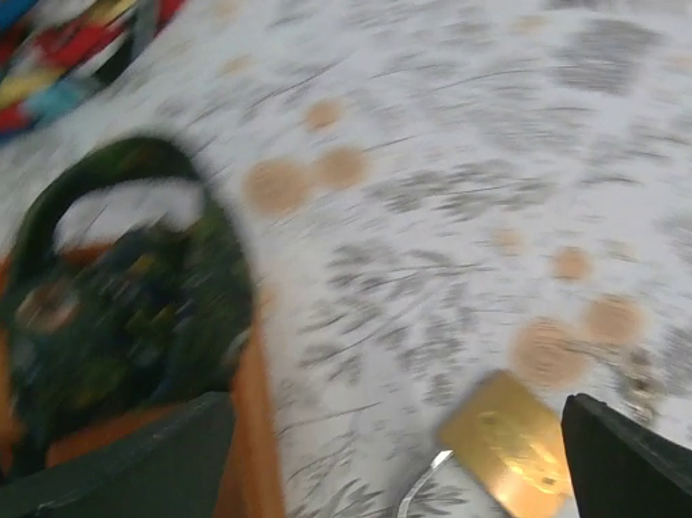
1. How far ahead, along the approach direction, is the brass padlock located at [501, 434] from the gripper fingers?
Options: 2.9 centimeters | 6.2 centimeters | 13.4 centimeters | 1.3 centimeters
6.2 centimeters
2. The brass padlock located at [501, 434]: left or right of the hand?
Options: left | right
right
